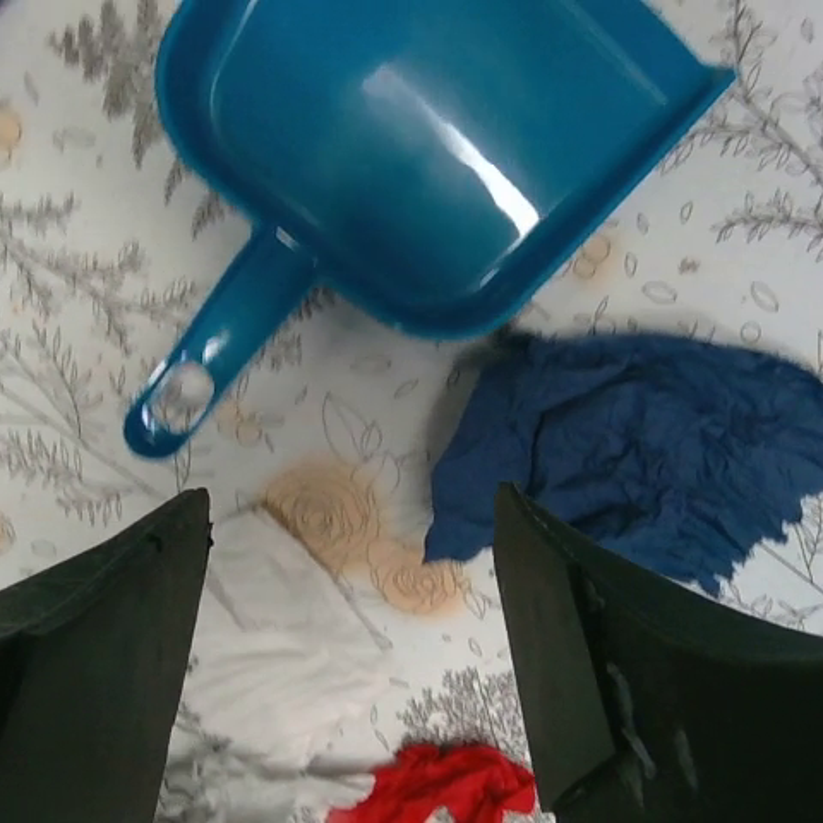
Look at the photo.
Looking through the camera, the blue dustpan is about 0.193m away.
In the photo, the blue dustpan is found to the right of the gripper.
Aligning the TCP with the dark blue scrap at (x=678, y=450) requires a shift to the right.
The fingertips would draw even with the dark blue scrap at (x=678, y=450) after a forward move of 0.046m.
